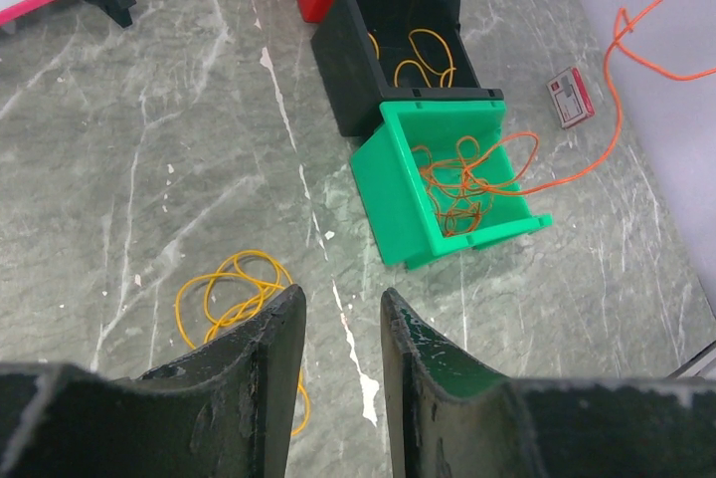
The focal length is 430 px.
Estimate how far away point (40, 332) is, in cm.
24.2
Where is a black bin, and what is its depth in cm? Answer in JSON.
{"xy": [356, 74], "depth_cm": 34.1}
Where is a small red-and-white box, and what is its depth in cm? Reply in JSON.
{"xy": [570, 97], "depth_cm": 56.2}
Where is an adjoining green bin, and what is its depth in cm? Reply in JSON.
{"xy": [433, 123], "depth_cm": 35.9}
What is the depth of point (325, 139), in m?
0.38
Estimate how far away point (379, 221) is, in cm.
36.1
